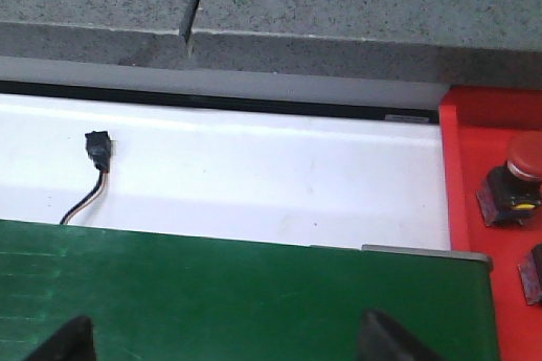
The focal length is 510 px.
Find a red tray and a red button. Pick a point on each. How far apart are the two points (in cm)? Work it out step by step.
Red tray: at (481, 118), depth ≈ 45.2 cm
Red button: at (535, 151), depth ≈ 35.4 cm
Difference in the image plane ≈ 4.2 cm
Depth difference = 45.2 - 35.4 = 9.8 cm
Straight-line distance = √(difference in the image plane² + depth difference²) = √(4.2² + 9.8²) = 10.7 cm
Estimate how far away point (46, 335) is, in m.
0.31
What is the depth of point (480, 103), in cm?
43.9
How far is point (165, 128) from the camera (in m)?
0.49
